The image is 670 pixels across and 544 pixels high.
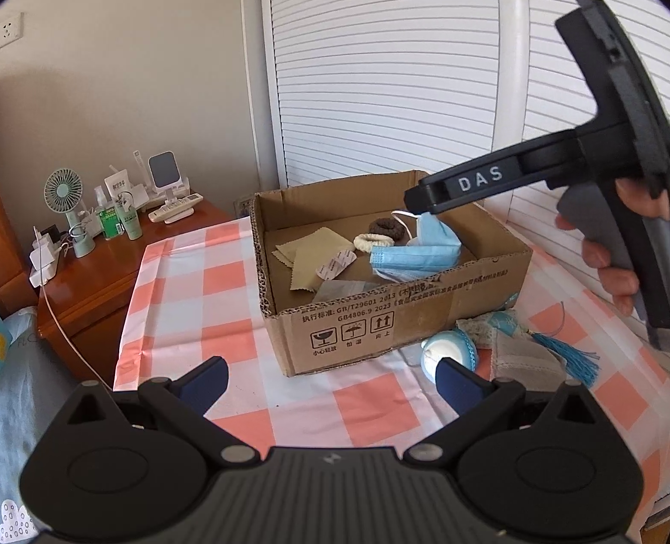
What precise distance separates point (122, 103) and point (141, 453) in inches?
37.44

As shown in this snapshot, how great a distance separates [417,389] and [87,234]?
0.753 meters

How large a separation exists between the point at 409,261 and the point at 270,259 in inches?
6.76

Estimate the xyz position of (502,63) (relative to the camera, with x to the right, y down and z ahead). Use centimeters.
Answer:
(26.0, -32.6, 36.6)

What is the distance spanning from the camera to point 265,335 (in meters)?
0.307

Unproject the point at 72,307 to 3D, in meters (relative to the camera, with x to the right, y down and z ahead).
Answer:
(-0.481, 0.059, 0.436)

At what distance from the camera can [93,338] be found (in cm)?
48.2

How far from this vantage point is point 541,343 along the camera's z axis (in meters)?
0.267

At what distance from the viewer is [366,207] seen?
46.8cm

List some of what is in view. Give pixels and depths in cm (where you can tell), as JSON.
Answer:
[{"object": "checked cloth", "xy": [233, 296], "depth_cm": 35.5}, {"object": "blue-and-white pouch", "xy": [447, 350]}, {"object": "tasselled sachet", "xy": [511, 324], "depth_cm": 26.8}]

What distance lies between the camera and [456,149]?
1.817 ft

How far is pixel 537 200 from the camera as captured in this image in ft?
1.438

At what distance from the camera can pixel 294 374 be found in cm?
26.1

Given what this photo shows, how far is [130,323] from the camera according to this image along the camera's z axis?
32.6 centimetres

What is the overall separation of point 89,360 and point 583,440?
2.353 ft

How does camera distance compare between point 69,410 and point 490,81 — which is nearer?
point 69,410

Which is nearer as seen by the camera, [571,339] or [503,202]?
[571,339]

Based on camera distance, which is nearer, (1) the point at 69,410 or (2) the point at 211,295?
(1) the point at 69,410
